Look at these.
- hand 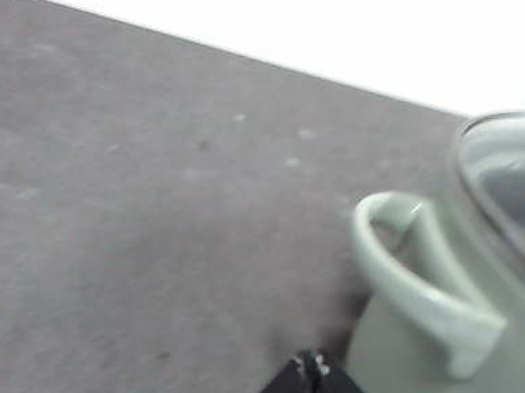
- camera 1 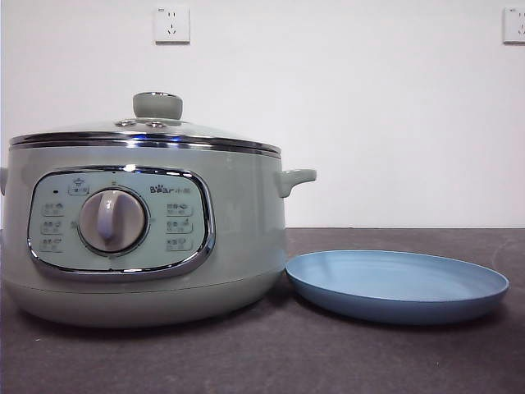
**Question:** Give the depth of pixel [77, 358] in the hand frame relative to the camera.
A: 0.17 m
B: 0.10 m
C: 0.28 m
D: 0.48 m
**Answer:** C

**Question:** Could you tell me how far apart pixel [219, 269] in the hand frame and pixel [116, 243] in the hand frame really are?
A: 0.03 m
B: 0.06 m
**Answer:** B

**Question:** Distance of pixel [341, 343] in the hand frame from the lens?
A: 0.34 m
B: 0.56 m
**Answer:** A

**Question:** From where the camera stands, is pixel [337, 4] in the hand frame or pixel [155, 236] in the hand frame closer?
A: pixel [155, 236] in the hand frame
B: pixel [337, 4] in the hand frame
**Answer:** A

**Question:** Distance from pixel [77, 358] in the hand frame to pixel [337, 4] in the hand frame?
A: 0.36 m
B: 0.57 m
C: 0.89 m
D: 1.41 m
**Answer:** B

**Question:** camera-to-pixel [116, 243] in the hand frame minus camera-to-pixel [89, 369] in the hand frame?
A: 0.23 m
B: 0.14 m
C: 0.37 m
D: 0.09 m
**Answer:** D

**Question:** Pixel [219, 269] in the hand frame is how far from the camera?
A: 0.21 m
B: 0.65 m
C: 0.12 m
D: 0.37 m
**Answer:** D

